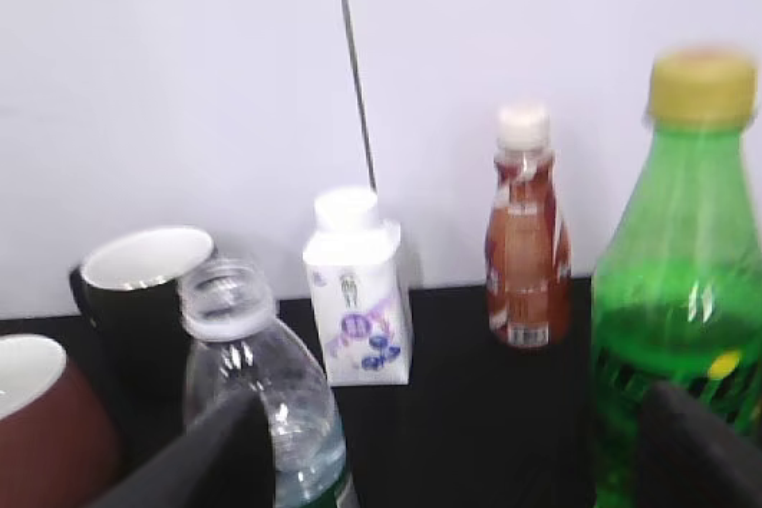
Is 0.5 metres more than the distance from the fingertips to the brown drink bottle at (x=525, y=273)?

Yep

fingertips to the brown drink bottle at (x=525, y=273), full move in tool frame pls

Right 0.048 metres / down 0.092 metres / forward 0.296 metres

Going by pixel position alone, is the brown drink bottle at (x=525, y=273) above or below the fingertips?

Above

